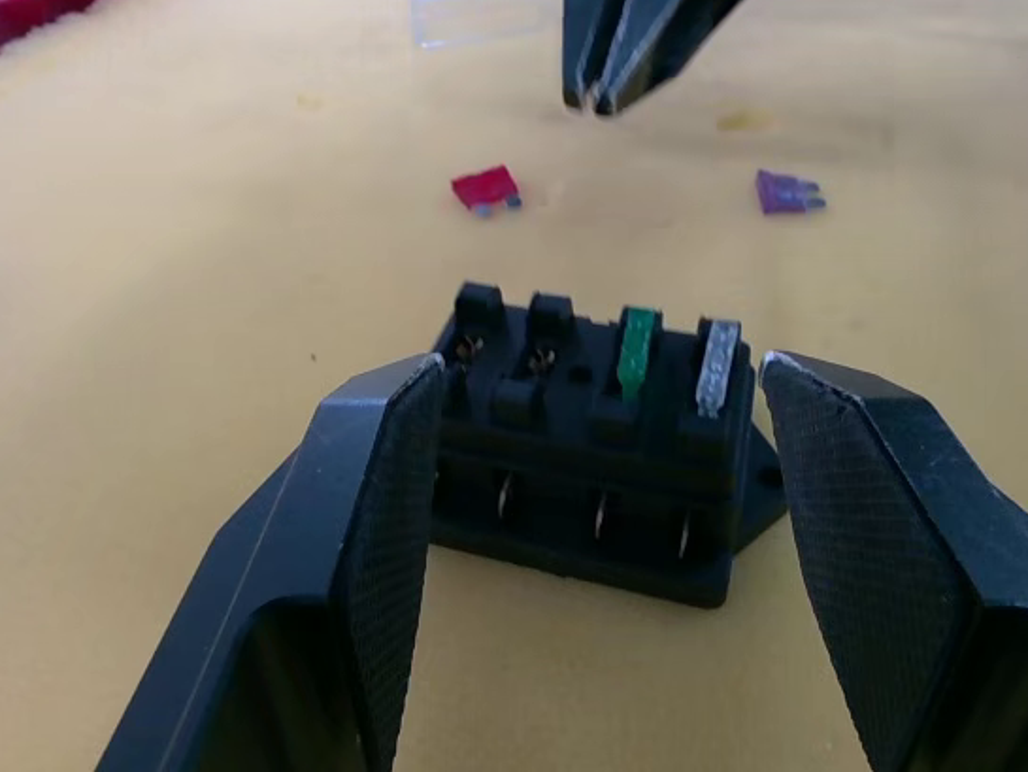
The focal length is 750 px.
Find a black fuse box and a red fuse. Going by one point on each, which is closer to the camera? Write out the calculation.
Black fuse box: pixel (572, 474), depth ≈ 13.5 cm
Red fuse: pixel (487, 187), depth ≈ 23.6 cm
Depths: 13.5 < 23.6
Closer: black fuse box
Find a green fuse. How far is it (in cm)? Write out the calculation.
Position in the image: (638, 329)
Edges: (625, 398), (643, 309)
Apparent size = √((643 − 625)² + (398 − 309)²) = 91 px
Actual size ≈ 1.8 cm
Depth = focal length × actual size ÷ apparent size = 750 × 1.8 ÷ 91 = 14.8 cm
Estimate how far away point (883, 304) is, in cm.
19.0
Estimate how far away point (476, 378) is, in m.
0.14
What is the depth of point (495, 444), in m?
0.14
